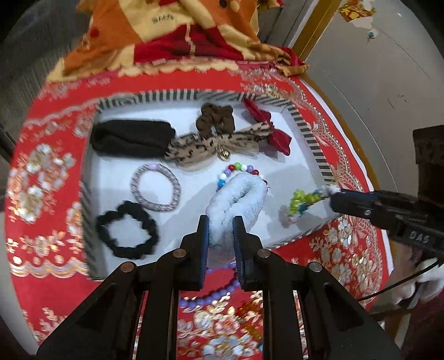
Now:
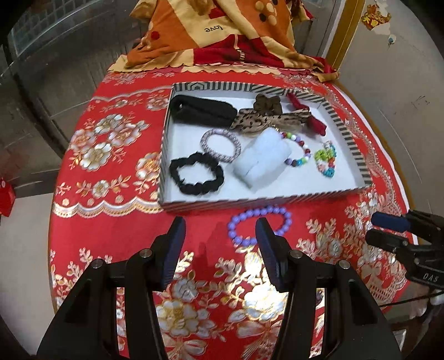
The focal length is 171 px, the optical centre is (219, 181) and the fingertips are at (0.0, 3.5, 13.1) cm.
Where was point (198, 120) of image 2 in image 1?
[127, 151]
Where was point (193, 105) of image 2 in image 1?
[117, 134]
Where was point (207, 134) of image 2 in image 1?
[138, 172]
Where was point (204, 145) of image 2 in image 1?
[134, 190]
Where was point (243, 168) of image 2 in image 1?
[183, 221]
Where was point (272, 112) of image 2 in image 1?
[221, 130]
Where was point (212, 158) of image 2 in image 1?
[143, 211]
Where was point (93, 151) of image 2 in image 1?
[27, 197]
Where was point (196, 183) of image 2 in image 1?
[127, 247]
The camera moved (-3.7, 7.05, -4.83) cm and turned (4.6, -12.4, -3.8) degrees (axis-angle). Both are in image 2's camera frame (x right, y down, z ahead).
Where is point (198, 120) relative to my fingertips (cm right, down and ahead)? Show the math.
In image 1: (127, 151)
Lens distortion: significant, but it mostly cancels in the depth
With the camera's turn undone = (127, 151) rotated by (-4.6, 12.4, 3.8) degrees = (173, 163)
Disparity in y = 163 - 120 = 43 px
Pixels from centre = 163 - 181 = -18 px
Depth = (focal length × move down - pixels from centre × move ahead) / disparity = (171 × 7.05 - (-18) × (-4.83)) / 43 = (1205.55 - 86.94) / 43 = 1118.61 / 43 = 26.0 cm
Right of the camera ≈ -3.3 cm
Down from the camera ≈ -9.8 cm
Offset = (right, down, depth) - fingertips = (-3.3, -9.8, 26.0) - (0.0, 3.5, 13.1) = (-3.3, -13.3, 12.9) cm
Would closing now pinch that exact spot? no
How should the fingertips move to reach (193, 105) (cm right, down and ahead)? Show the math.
In image 1: (117, 134)
Lens distortion: significant, but it mostly cancels in the depth
With the camera's turn undone = (117, 134) rotated by (-4.6, 12.4, 3.8) degrees = (166, 147)
Disparity in y = 147 - 105 = 42 px
Pixels from centre = 147 - 181 = -34 px
Depth = (focal length × move down - pixels from centre × move ahead) / disparity = (171 × 7.05 - (-34) × (-4.83)) / 42 = (1205.55 - 164.22) / 42 = 1041.33 / 42 = 24.8 cm
Right of the camera ≈ -4.2 cm
Down from the camera ≈ -11.9 cm
Offset = (right, down, depth) - fingertips = (-4.2, -11.9, 24.8) - (0.0, 3.5, 13.1) = (-4.2, -15.4, 11.7) cm
Would closing now pinch that exact spot? no
